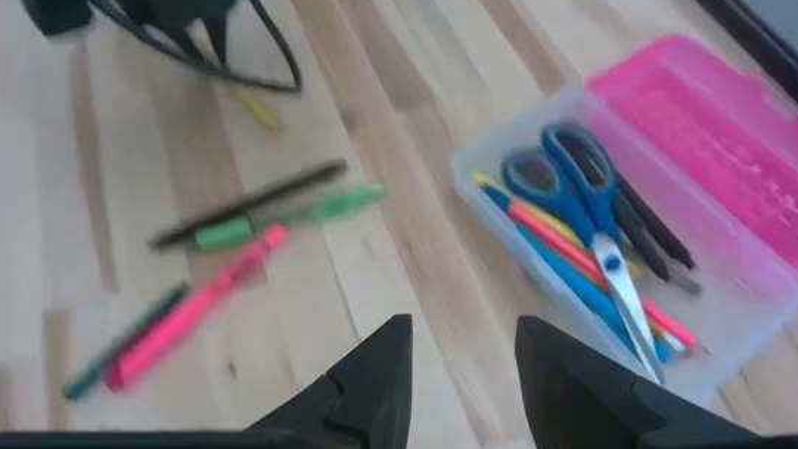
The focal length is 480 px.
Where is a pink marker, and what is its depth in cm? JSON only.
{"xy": [134, 361], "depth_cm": 27.7}
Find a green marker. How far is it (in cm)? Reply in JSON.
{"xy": [86, 380], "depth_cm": 27.4}
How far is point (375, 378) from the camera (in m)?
0.074
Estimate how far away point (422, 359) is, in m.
0.298
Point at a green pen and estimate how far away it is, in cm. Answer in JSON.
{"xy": [220, 235], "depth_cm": 32.0}
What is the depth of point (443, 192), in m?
0.359
